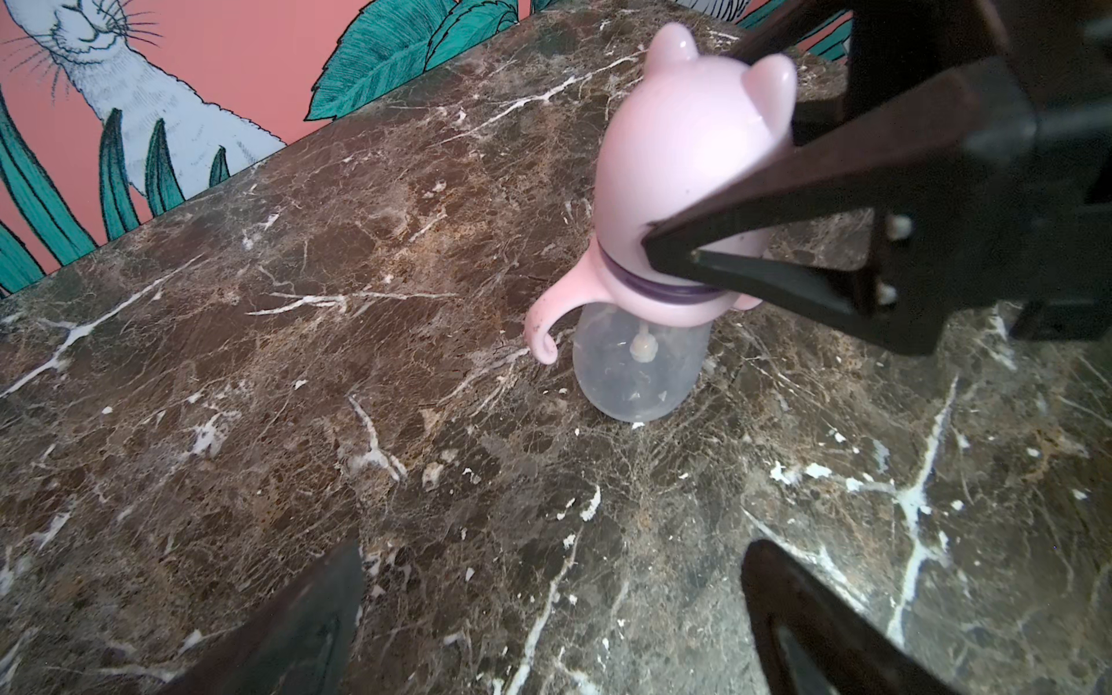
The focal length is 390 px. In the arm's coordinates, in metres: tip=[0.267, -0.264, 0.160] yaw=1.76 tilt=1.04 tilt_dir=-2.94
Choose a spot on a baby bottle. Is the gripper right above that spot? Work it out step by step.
Baby bottle: pixel (701, 124)
Where the gripper would land: (554, 585)
Gap right in the image ≈ 0.045 m
Gap up in the image ≈ 0.096 m
Image right, in the arm's axes = (cos(yaw), sin(yaw)) = (cos(1.76), sin(1.76)) = (-0.188, 0.982)
Image up, in the arm's axes = (-sin(yaw), cos(yaw)) = (-0.982, -0.188)
Move = gap right * image right + gap up * image up = 0.045 * (-0.188, 0.982) + 0.096 * (-0.982, -0.188) = (-0.103, 0.026) m
Target = tip + move = (0.267, -0.264) + (-0.103, 0.026) = (0.164, -0.238) m
Distance to move = sqrt((-0.103)^2 + 0.026^2) = 0.106 m
Lined up (within 0.02 m)? 0.106 >= 0.02, so no
